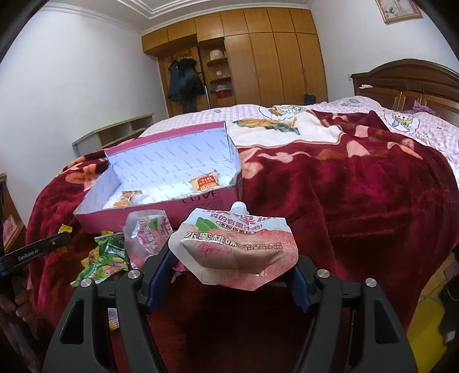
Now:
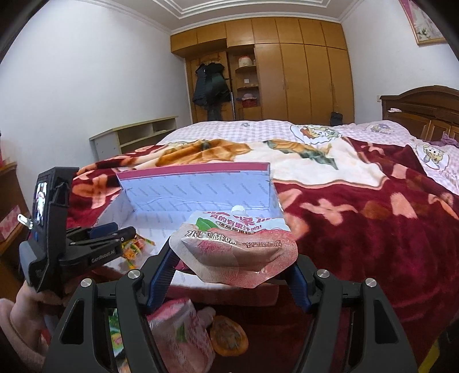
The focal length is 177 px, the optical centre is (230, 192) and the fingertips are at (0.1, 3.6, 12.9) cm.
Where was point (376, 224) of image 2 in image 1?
[328, 162]
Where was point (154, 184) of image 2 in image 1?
[137, 154]
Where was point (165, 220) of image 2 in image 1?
[148, 185]
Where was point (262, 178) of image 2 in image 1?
[221, 134]
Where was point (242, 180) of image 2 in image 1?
[206, 138]
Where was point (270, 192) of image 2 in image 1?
[229, 146]
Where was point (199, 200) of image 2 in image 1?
[174, 162]
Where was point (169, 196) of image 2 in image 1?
[149, 163]
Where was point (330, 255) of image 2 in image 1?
[280, 182]
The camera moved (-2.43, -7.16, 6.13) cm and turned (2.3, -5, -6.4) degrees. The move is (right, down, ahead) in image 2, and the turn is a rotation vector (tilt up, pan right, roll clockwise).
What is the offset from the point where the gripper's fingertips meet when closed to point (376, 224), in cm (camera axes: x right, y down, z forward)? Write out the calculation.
In image 1: (328, 162)
Lens distortion: too large to triangulate
Depth ~ 20.4 cm
Right of the camera ~ 23.0 cm
Down from the camera ~ 5.0 cm
From the fingertips = (right, down, depth) - fingertips = (23.0, 5.0, 20.4) - (0.1, 3.6, 12.9) = (22.9, 1.4, 7.5) cm
Between the fingers? no
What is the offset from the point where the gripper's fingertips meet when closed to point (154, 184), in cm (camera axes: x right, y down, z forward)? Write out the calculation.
In image 1: (137, 154)
Lens distortion: too large to triangulate
Depth ~ 28.6 cm
Right of the camera ~ -13.0 cm
Down from the camera ~ -1.4 cm
From the fingertips = (right, down, depth) - fingertips = (-13.0, -1.4, 28.6) - (0.1, 3.6, 12.9) = (-13.1, -5.0, 15.7) cm
Between the fingers? no
